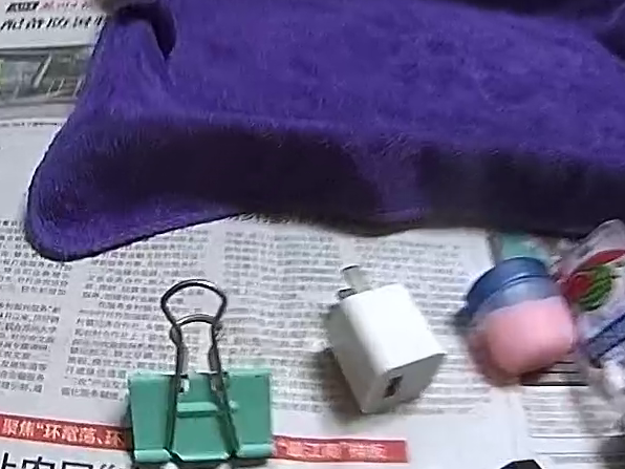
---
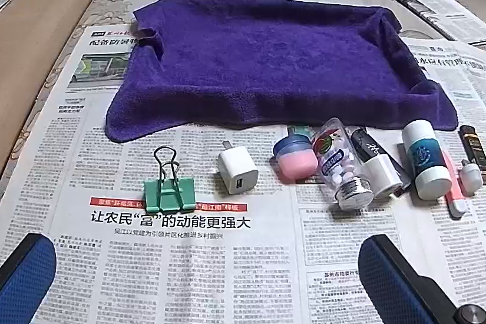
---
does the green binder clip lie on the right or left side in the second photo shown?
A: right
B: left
B
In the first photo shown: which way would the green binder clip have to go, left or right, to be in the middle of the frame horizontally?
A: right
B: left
A
